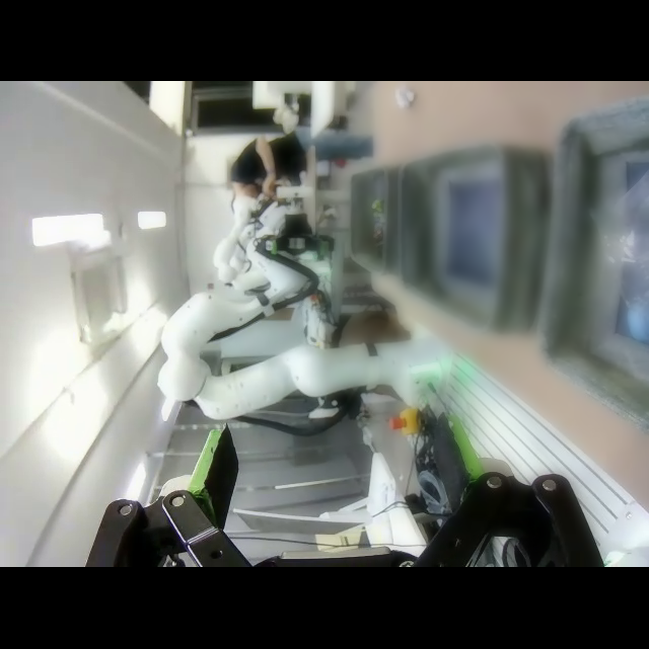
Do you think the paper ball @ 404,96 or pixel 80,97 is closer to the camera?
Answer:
the paper ball @ 404,96
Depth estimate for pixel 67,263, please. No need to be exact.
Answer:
2.2m
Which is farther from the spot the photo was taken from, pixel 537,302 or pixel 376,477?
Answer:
pixel 376,477
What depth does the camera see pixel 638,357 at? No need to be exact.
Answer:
0.2m
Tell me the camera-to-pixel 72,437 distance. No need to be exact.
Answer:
2.0m
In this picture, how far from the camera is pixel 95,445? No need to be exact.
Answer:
2.4m
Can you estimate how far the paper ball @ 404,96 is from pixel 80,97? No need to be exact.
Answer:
2.9m
